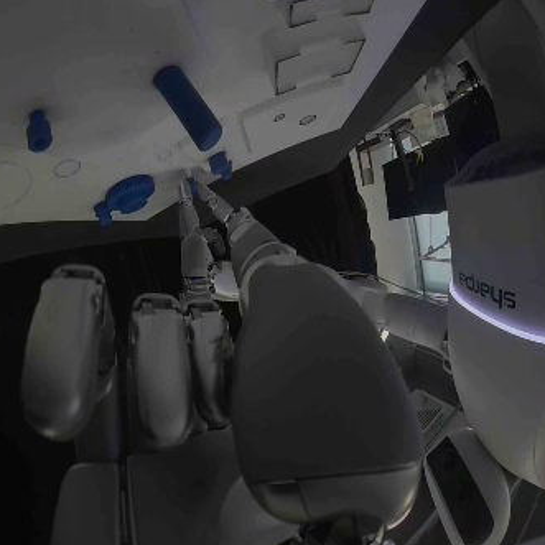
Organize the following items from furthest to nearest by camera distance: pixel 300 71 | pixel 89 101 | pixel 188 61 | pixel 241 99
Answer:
pixel 241 99 > pixel 300 71 > pixel 188 61 > pixel 89 101

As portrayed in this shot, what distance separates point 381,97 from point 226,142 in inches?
9.73

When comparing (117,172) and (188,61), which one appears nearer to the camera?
(188,61)

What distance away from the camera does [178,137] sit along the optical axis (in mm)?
199

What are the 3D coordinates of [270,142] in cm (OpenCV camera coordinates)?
(0.1, -16.9, 33.8)

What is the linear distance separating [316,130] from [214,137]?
0.303 metres

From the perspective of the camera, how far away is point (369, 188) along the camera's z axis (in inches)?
162.66

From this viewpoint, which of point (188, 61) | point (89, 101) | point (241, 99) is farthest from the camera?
point (241, 99)

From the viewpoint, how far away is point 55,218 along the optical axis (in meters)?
0.180

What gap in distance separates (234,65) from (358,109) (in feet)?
0.863

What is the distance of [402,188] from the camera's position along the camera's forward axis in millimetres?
1711

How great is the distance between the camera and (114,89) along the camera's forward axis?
0.089 metres

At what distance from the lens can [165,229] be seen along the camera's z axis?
613 mm

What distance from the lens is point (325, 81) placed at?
0.201 m

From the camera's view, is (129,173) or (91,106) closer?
(91,106)

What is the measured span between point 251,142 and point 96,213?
230mm

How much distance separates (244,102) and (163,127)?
0.082 metres

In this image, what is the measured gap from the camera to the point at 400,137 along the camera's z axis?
1.505 meters

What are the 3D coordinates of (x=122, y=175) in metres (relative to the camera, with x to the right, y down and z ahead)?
(-0.167, -0.094, 0.207)

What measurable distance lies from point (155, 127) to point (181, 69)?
0.064m

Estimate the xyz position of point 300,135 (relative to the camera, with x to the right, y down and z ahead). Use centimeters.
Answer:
(5.2, -18.8, 35.6)

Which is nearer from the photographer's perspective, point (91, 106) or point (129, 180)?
point (91, 106)

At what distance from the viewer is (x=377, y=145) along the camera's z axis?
3.739 metres
